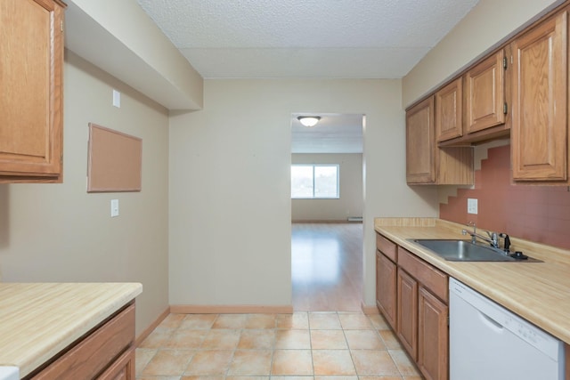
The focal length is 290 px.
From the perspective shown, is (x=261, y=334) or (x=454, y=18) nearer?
(x=454, y=18)

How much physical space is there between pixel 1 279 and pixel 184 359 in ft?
4.57

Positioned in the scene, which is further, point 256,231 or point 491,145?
point 256,231

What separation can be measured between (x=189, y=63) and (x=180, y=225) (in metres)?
1.60

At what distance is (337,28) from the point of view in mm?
2053

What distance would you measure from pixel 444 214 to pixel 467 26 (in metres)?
1.70

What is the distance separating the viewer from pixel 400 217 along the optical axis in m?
3.02

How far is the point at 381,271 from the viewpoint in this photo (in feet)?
9.24

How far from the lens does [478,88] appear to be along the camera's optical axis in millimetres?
1829

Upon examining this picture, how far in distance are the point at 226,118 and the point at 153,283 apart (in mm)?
1772

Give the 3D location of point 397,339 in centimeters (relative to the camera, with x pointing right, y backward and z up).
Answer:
(97, -250, -129)

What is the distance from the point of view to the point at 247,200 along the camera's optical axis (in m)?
3.04

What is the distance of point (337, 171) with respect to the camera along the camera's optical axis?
1026 cm

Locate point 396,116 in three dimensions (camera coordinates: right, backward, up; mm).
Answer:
(1172, -3029, 775)

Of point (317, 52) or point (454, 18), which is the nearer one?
point (454, 18)

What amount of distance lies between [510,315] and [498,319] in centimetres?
8

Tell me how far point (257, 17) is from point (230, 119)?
4.10 ft

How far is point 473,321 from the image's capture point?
1382 millimetres

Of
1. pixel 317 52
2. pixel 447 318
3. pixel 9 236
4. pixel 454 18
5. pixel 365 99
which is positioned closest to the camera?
pixel 9 236

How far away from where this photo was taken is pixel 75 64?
5.67 feet

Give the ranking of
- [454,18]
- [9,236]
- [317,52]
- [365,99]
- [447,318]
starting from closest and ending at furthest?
1. [9,236]
2. [447,318]
3. [454,18]
4. [317,52]
5. [365,99]

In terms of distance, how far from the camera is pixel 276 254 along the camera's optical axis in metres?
3.05

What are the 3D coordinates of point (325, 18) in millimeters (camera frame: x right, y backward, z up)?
(271, -1931, 1148)
